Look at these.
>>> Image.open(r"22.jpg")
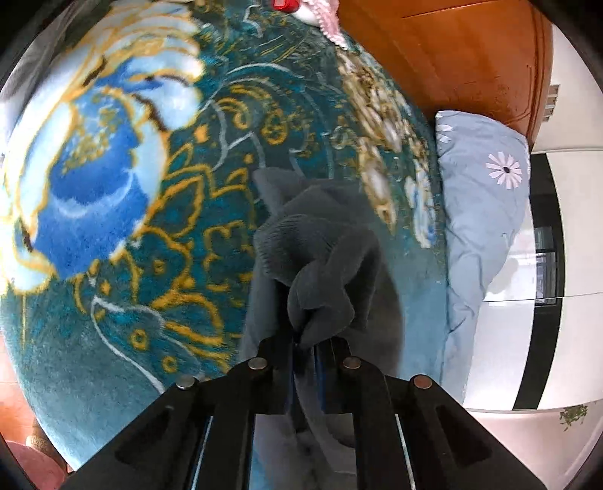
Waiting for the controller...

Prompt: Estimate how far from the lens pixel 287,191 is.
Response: 13.7 cm

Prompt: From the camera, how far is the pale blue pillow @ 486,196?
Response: 47.9 cm

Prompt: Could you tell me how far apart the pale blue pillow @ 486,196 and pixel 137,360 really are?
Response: 75.8 cm

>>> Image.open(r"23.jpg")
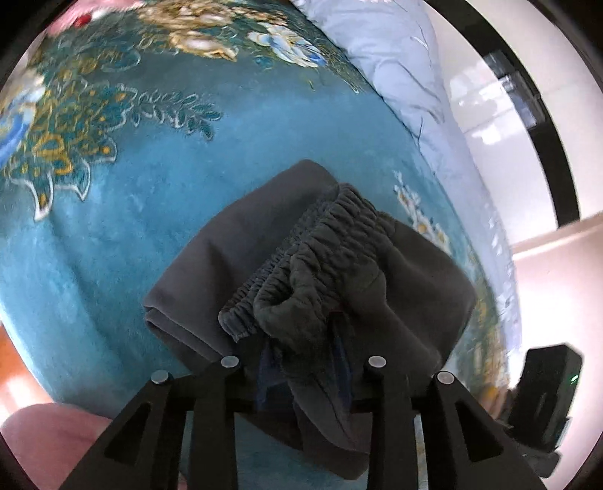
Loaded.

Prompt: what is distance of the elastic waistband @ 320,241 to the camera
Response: 12.3 cm

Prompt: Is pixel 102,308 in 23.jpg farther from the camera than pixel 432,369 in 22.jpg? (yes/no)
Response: no

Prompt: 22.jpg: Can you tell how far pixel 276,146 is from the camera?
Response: 14.2 cm

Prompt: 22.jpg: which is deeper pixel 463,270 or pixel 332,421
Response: pixel 463,270

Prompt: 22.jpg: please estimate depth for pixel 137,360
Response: 7.9 cm

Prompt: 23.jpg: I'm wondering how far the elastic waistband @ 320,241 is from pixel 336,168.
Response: 15.0 cm

